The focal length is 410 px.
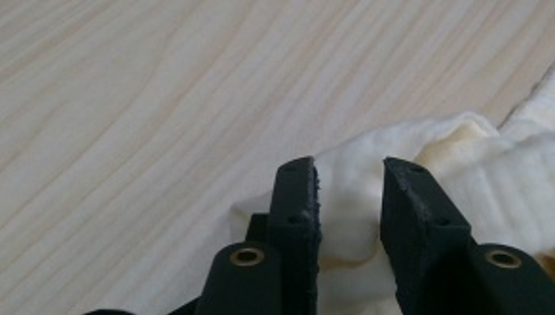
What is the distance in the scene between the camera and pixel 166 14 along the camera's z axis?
17.7 cm

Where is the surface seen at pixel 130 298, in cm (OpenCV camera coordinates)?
(-4.1, 3.9, 11.8)

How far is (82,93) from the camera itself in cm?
15.7

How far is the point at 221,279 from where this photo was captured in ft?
0.214

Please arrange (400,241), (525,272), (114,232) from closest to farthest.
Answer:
(525,272) < (400,241) < (114,232)

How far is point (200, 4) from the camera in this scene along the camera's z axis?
0.588ft

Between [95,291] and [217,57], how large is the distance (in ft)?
0.301

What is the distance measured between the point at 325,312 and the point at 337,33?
0.366 ft

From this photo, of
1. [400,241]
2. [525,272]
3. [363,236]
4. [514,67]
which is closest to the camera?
[525,272]

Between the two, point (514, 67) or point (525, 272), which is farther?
point (514, 67)

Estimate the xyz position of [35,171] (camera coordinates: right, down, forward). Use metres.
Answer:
(-0.078, 0.005, 0.141)

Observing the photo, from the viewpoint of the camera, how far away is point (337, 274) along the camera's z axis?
100mm

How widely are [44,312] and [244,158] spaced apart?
71mm

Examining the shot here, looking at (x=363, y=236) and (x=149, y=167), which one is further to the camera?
(x=149, y=167)

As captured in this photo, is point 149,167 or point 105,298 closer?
point 105,298

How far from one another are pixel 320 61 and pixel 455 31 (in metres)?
0.058

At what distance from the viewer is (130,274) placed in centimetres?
12.1

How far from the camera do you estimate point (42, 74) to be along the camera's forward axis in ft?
0.535

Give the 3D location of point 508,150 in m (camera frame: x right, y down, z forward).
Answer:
(0.069, -0.002, 0.117)

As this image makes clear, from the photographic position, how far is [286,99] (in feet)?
0.492

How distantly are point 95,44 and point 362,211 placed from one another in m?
0.126

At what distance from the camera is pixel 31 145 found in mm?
146

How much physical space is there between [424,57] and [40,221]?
14.4cm
